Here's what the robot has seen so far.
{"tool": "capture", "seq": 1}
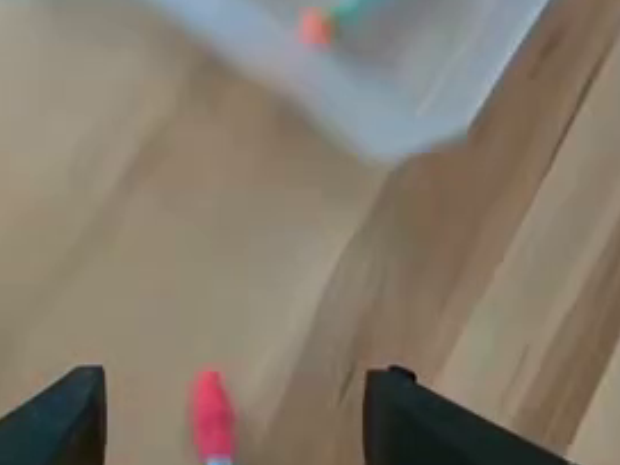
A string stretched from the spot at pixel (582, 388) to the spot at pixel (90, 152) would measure 0.17 m.
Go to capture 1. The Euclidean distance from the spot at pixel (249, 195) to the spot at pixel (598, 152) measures 0.12 m.
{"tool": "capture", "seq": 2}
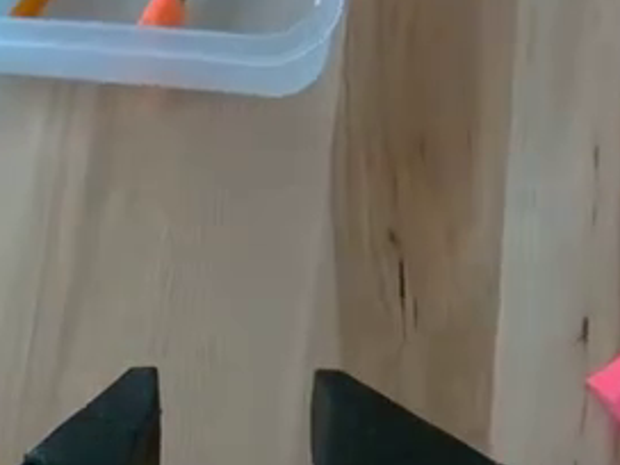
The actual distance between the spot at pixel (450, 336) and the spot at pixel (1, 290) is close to 0.13 m.
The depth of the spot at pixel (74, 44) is 0.19 m.
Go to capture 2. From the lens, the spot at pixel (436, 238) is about 0.20 m away.
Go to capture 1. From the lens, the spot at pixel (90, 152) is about 0.23 m away.
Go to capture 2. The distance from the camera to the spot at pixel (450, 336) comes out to 0.19 m.
